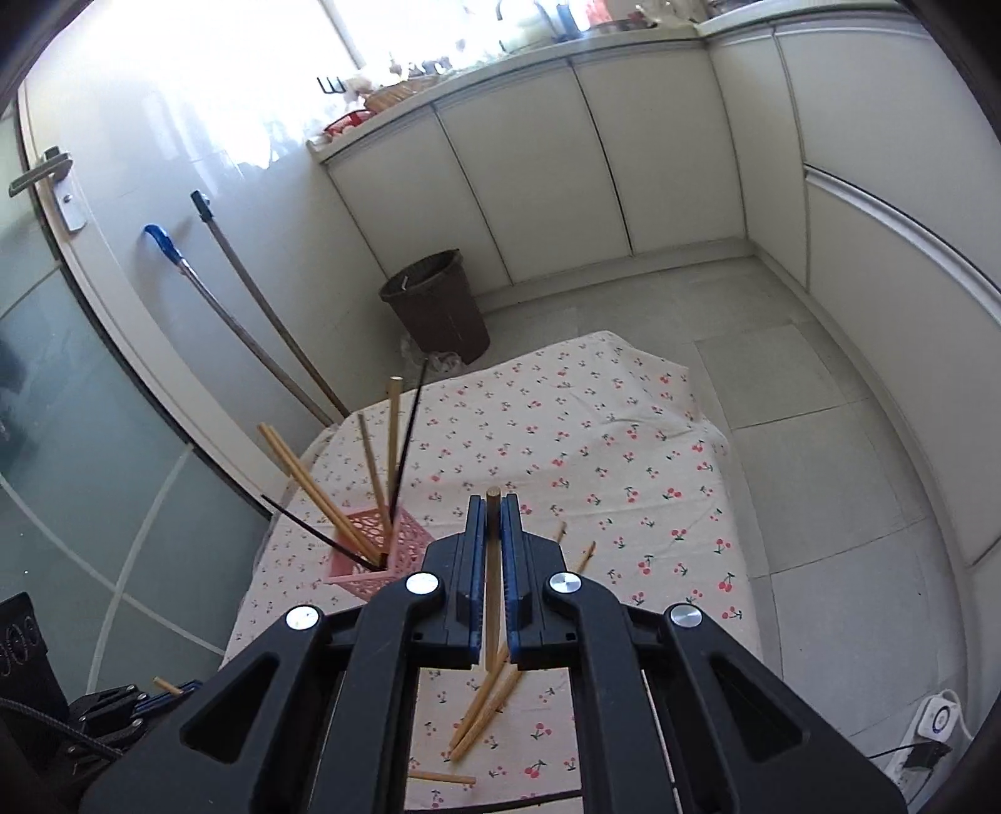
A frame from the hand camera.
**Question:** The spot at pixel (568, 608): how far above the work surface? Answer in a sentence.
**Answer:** Its height is 0.249 m.

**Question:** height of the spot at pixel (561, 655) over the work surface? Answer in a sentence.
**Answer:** Its height is 0.248 m.

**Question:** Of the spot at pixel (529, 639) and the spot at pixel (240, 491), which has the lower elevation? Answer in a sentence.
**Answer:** It's the spot at pixel (240, 491).

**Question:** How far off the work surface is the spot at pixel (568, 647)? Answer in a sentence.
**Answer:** Its height is 0.250 m.

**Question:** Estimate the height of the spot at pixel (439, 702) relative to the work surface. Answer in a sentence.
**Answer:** It's 0.000 m up.

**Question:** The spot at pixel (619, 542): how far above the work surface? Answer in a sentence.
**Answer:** Its height is 0.000 m.

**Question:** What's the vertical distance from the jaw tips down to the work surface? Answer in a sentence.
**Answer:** The drop is 0.220 m.

